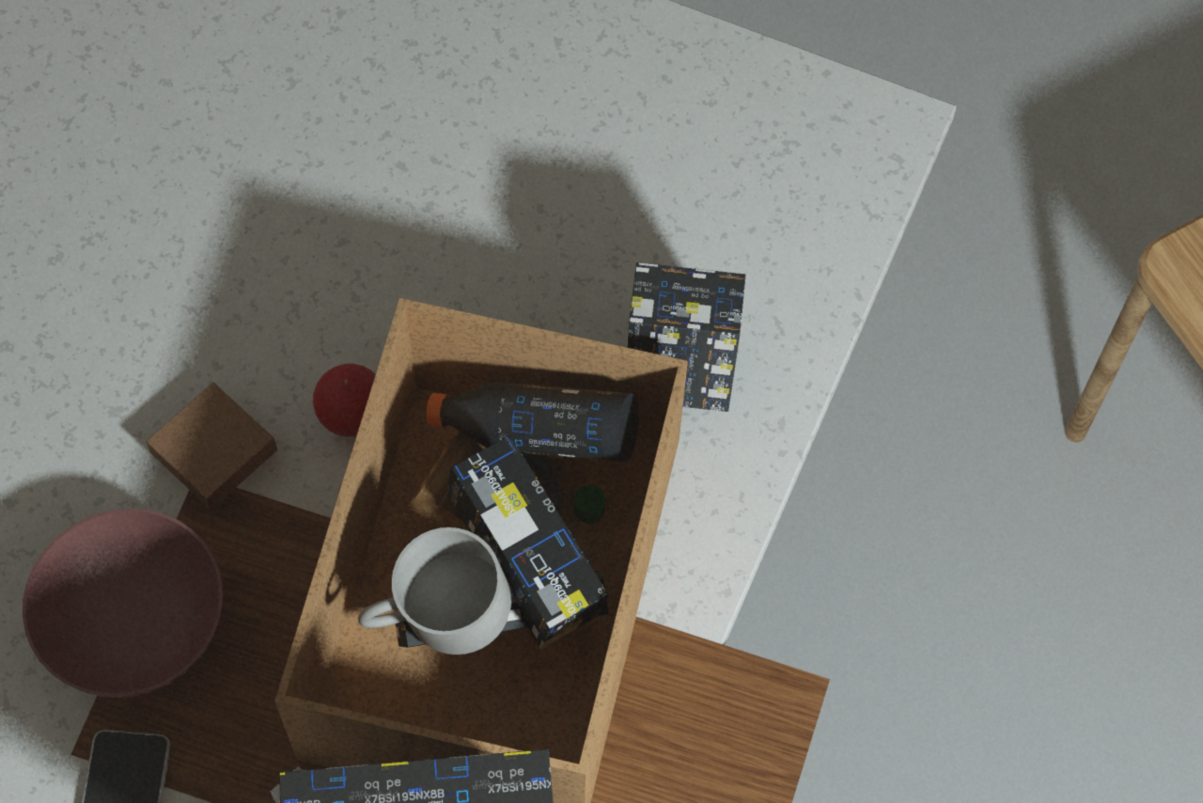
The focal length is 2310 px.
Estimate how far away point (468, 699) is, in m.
2.059
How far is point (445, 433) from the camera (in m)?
2.167
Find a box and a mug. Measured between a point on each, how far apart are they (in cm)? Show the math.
Box: at (526, 540), depth ≈ 195.2 cm
Mug: at (446, 592), depth ≈ 197.4 cm
Difference in the image plane ≈ 8.3 cm
Depth difference = 197.4 - 195.2 = 2.2 cm
Distance = sqrt(difference in the image plane^2 + depth difference^2) = sqrt(8.3^2 + 2.2^2) = 8.6 cm
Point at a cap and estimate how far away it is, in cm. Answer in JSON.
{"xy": [589, 504], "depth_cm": 211.3}
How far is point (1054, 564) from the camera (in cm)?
293.6
